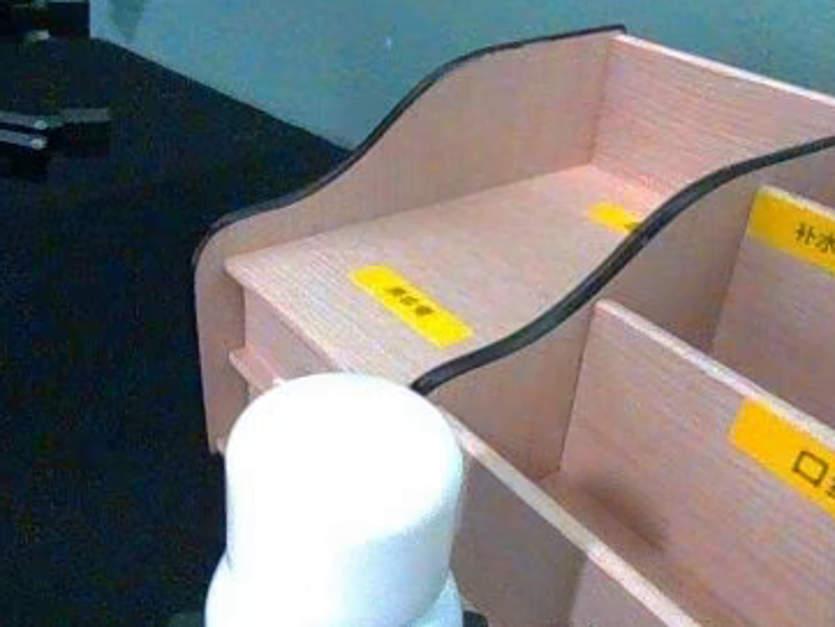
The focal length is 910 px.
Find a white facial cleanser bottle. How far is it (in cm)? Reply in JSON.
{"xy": [334, 607], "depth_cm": 12.1}
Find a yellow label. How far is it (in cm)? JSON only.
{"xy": [817, 473], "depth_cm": 20.0}
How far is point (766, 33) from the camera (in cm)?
37.6
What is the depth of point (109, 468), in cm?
35.2
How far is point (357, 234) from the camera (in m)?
0.33
